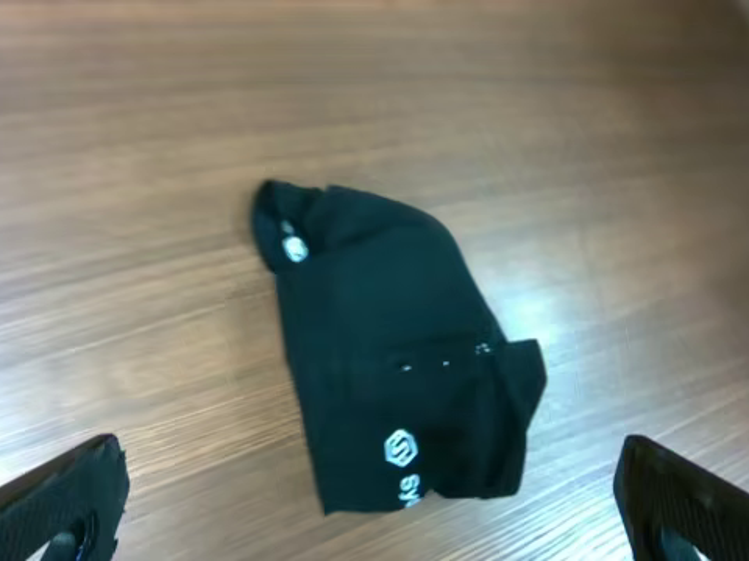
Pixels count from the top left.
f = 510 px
The fabric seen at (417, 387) lies ahead of the gripper tips, along the gripper axis, by 214 mm.
Measured left/right from the fingertips, the fabric sits 30 mm right.
